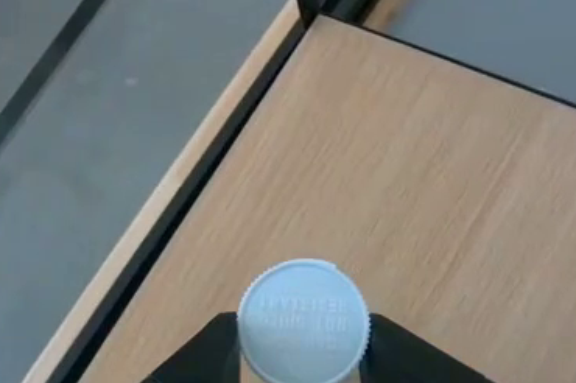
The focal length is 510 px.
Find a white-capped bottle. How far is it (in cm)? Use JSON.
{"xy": [305, 324], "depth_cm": 9.8}
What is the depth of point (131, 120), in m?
1.311
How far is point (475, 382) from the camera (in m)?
0.073
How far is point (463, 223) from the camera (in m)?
0.159
